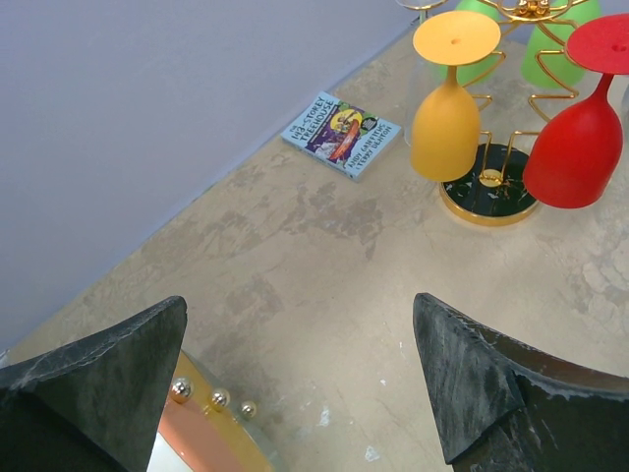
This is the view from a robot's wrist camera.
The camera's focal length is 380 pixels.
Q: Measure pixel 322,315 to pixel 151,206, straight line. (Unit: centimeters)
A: Approximately 37.6cm.
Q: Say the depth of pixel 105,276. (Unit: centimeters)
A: About 67.7cm.
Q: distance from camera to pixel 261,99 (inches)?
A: That's 28.8in.
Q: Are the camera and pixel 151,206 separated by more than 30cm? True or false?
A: True.
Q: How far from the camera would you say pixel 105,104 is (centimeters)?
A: That's 54.8cm.
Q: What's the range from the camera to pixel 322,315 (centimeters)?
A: Around 55.9cm.
